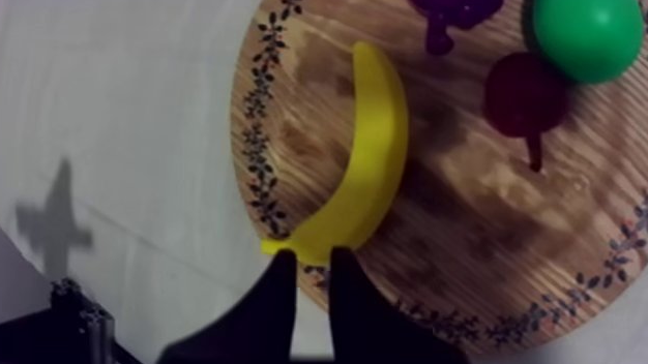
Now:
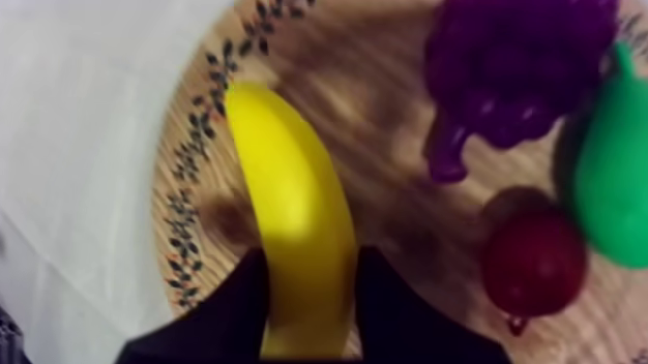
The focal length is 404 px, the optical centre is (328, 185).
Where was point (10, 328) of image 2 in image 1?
[101, 314]
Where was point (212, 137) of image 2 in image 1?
[271, 78]
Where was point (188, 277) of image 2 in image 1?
[266, 194]
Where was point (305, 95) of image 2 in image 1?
[335, 32]
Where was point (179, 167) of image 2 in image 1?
[248, 107]
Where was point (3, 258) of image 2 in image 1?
[91, 249]
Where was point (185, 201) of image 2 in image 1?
[257, 133]
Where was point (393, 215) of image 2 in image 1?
[417, 100]
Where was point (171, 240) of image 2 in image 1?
[249, 167]
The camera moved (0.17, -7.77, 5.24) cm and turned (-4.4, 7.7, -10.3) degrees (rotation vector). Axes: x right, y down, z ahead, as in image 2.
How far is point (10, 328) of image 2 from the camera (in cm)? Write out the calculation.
In image 1: (101, 314)
Lens distortion: too large to triangulate
Depth ≈ 28.6 cm
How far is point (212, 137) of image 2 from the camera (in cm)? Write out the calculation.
In image 1: (271, 78)
Lens distortion: small
With the camera's turn undone = (271, 78) rotated by (4.4, -7.7, 10.3) degrees = (237, 27)
Parallax in y = 27 − 137 = -110 px
Pixels from centre = 27 − 185 = -158 px
Depth = (focal length × move down − pixels from centre × move ahead) ÷ parallax = (404 × (-7.77) − (-158) × 5.24) ÷ (-110) = (-3139.08 − (-827.92)) ÷ (-110) = -2311.16 ÷ (-110) = 21.0 cm
